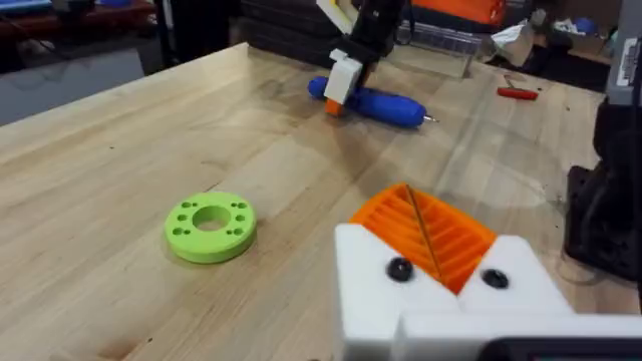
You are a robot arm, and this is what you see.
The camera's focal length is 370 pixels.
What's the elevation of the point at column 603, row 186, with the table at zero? roughly 0.068 m
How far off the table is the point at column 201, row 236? roughly 0.020 m
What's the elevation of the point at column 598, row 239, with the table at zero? roughly 0.021 m
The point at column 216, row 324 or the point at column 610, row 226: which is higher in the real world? the point at column 610, row 226
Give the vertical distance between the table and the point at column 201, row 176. roughly 0.000 m
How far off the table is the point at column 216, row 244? roughly 0.020 m
